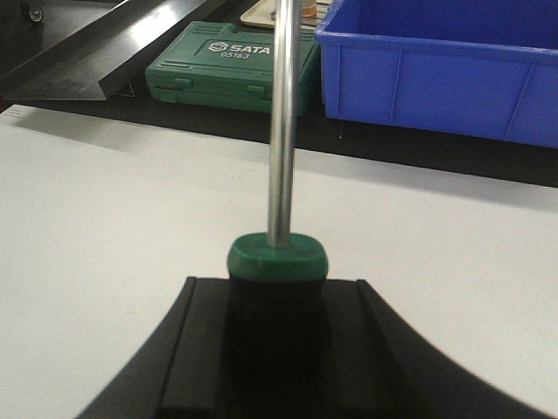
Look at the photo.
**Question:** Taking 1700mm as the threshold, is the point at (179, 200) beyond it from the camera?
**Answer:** Nope.

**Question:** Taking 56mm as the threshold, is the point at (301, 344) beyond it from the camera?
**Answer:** Yep.

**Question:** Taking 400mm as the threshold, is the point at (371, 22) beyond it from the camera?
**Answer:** Yep.

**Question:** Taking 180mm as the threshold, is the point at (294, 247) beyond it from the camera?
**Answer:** Nope.

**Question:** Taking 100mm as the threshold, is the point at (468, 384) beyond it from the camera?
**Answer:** Nope.

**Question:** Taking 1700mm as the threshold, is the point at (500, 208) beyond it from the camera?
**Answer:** Nope.

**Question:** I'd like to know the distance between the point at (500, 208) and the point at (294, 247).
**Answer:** Approx. 683mm.

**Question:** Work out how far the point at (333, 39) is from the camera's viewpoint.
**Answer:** Approx. 720mm.

